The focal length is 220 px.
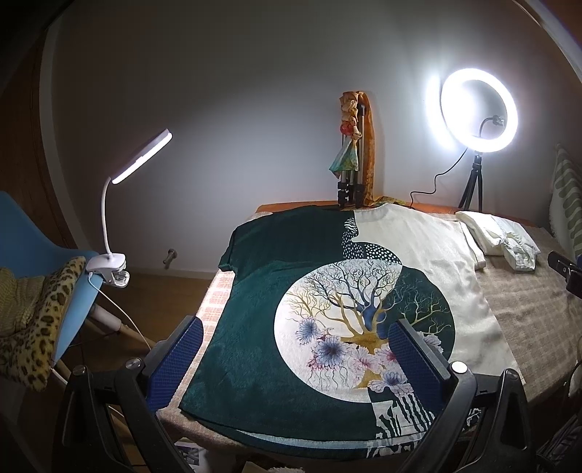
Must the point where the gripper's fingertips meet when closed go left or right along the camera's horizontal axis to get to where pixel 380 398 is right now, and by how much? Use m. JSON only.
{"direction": "right", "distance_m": 0.104}

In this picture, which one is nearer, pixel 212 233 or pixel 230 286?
pixel 230 286

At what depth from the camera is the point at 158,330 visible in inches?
28.26

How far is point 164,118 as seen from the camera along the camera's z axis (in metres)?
0.562

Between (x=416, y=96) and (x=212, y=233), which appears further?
(x=212, y=233)

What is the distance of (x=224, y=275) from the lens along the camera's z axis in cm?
43.3

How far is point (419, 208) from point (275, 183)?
0.457 metres

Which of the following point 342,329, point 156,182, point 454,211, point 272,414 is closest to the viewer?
point 272,414

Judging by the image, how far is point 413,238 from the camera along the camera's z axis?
18.31 inches

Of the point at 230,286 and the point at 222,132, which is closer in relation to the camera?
the point at 230,286

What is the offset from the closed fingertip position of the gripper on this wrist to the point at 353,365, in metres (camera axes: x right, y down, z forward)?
(0.077, 0.110, 0.122)

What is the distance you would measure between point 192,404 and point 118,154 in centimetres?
95.3

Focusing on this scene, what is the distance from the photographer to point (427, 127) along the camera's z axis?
0.487 meters

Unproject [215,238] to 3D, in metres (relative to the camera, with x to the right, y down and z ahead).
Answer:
(-0.302, -0.054, 0.821)

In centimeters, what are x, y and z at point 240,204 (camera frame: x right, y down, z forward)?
(-18.0, -16.3, 72.6)

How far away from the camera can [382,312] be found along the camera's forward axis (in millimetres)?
315

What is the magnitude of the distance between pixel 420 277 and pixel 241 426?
0.371 m

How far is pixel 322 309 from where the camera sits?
1.100ft

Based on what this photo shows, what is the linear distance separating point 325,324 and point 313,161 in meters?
0.479

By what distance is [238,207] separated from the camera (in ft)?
2.405

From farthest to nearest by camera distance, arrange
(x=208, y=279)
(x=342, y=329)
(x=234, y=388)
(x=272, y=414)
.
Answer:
(x=208, y=279)
(x=342, y=329)
(x=234, y=388)
(x=272, y=414)

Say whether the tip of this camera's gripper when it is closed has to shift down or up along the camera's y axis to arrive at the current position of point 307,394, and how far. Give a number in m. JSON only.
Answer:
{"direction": "down", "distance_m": 0.136}

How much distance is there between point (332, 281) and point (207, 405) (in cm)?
28.3

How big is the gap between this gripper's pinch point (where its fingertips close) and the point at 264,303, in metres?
0.235

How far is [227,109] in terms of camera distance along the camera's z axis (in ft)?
1.781

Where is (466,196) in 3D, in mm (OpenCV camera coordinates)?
(582, -189, 564)

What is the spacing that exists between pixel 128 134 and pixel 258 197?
608 millimetres
